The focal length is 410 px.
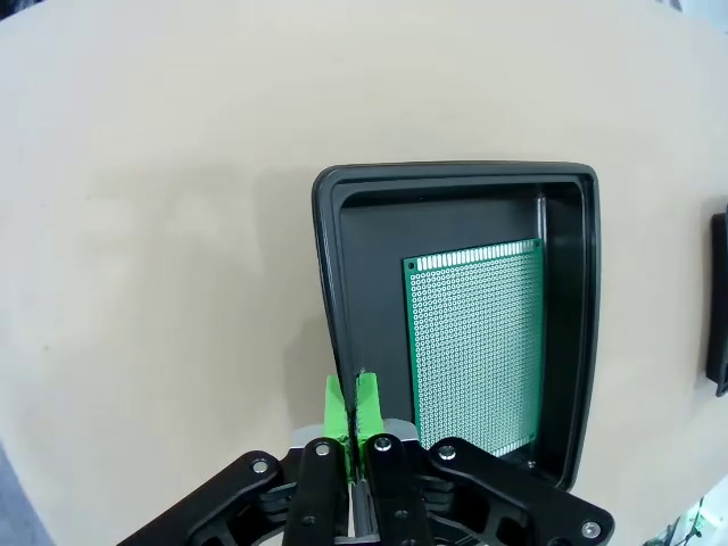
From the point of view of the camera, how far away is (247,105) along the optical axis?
0.20 metres

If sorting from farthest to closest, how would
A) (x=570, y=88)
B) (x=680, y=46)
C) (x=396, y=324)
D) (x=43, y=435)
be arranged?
(x=680, y=46)
(x=570, y=88)
(x=43, y=435)
(x=396, y=324)

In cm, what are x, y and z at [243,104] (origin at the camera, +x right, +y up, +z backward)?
(-6.2, 9.2, -19.9)

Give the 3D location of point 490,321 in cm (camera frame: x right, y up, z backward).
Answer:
(6.0, -2.0, -18.4)

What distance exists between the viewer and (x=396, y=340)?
0.17 meters

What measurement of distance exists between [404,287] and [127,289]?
5.73 inches

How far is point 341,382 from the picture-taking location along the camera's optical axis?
0.436 ft

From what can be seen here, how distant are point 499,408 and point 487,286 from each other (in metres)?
0.07

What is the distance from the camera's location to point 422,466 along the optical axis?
97mm

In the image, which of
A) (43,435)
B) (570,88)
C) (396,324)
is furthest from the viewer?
(570,88)

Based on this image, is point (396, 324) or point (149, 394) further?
point (149, 394)

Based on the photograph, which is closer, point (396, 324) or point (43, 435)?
point (396, 324)

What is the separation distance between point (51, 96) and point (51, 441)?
21.1 cm

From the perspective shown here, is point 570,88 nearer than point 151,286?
No

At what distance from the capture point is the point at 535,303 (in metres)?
0.19

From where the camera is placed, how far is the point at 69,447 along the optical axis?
0.20 meters

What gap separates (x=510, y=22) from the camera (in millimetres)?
223

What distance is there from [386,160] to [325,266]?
10.9 centimetres

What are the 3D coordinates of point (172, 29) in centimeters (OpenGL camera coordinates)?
(-10.6, 13.9, -18.4)

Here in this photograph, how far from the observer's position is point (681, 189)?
0.888 ft

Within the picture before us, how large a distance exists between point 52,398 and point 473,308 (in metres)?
0.24

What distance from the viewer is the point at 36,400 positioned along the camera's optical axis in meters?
0.19

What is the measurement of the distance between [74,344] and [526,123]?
302 mm
